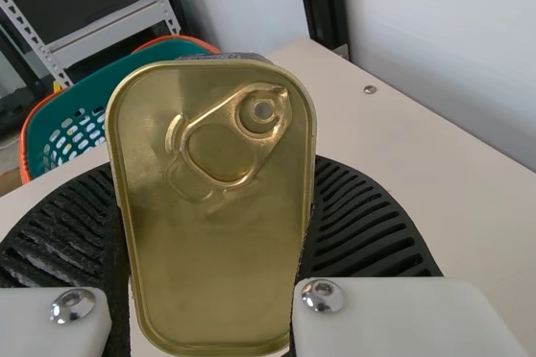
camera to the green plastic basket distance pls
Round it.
About 29 in from the camera.
